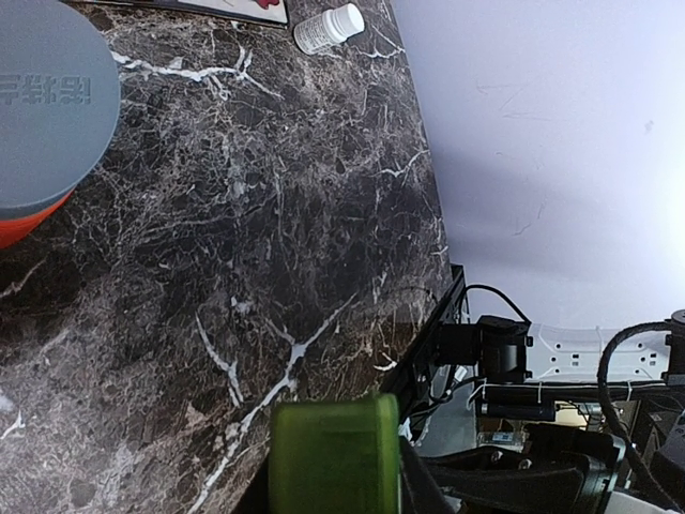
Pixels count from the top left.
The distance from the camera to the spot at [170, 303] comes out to 19.5cm.
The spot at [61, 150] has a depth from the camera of 6.1cm.
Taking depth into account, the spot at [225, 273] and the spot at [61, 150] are 17.3cm apart.
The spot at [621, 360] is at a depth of 33.8cm.
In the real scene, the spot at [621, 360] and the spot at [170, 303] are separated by 47.5cm, point to point.
